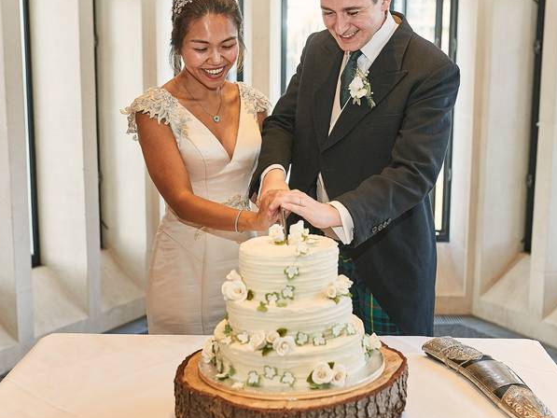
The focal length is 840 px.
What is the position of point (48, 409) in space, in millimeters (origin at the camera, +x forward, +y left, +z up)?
(1862, 505, -441)

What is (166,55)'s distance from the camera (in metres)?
5.01

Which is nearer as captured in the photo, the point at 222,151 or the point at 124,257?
the point at 222,151

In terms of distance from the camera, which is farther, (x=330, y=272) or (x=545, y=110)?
(x=545, y=110)

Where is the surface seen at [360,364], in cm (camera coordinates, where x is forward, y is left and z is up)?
(172, -17, -32)

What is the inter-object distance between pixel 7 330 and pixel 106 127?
1416 millimetres

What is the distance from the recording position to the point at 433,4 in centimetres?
523

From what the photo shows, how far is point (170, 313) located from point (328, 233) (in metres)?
0.72

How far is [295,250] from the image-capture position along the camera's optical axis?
169 centimetres

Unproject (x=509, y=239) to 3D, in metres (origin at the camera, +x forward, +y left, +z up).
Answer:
(5.22, -1.45, -0.19)

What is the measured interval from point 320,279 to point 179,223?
1.15m

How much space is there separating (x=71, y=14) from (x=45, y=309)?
1.60 metres

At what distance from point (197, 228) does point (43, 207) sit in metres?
2.34

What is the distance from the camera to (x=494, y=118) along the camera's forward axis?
196 inches

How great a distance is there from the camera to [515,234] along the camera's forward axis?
17.2 feet

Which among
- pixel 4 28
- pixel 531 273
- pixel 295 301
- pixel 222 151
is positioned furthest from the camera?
pixel 531 273

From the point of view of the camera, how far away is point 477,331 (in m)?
4.97

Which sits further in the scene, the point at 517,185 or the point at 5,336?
the point at 517,185

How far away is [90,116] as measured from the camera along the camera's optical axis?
4.57 metres

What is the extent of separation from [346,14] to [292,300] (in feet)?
2.91

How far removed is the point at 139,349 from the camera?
2213mm

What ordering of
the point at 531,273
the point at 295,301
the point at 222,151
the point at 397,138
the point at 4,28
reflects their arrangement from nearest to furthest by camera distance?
the point at 295,301 → the point at 397,138 → the point at 222,151 → the point at 4,28 → the point at 531,273

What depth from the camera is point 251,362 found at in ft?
5.46
